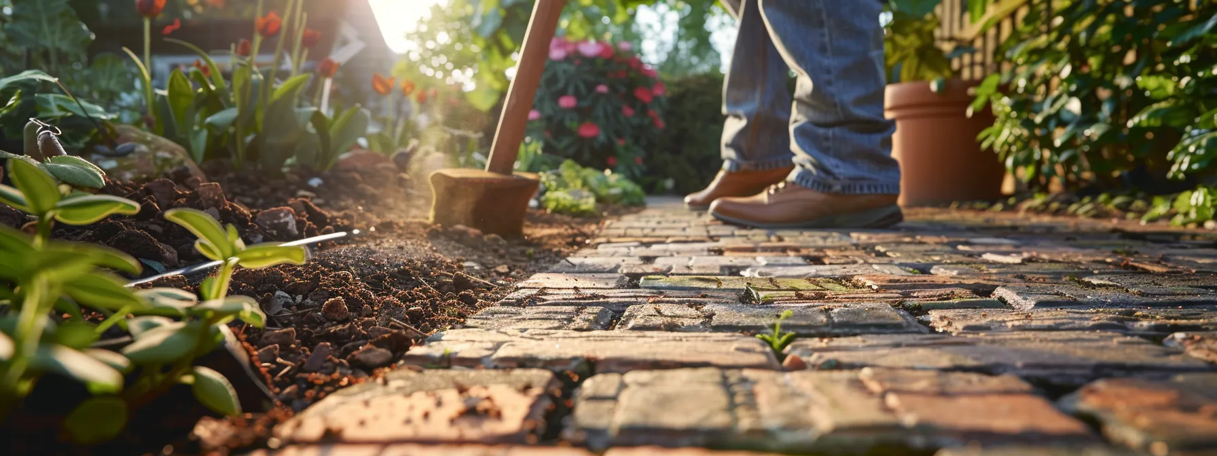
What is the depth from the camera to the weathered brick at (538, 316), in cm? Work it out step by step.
Edge pixels: (467, 318), (612, 318)
Real size across the line of sight: about 10.7 cm
Size in the image = 612 - 467 = 145 px
Focal length: about 890 px
Depth = focal length * real size / size in the image = 890 * 10.7 / 145 = 65.7 cm
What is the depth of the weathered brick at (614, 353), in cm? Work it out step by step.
Edge pixels: (409, 351), (777, 358)
Real size across the line of sight: about 21.6 cm
Size in the image = sqrt((777 - 409)^2 + (358 - 351)^2) = 368 px
Depth = focal length * real size / size in the image = 890 * 21.6 / 368 = 52.2 cm
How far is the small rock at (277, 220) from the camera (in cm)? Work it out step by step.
Edge pixels: (254, 221), (296, 221)
Real size across the line of sight: about 4.6 cm
Size in the image = 296 - 254 = 42 px
Depth = focal length * real size / size in the image = 890 * 4.6 / 42 = 97.5 cm
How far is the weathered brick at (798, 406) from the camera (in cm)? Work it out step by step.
Edge pixels: (566, 422), (1083, 422)
Real size across the line of sight: about 22.6 cm
Size in the image = 1083 - 566 = 517 px
Depth = focal length * real size / size in the image = 890 * 22.6 / 517 = 38.9 cm
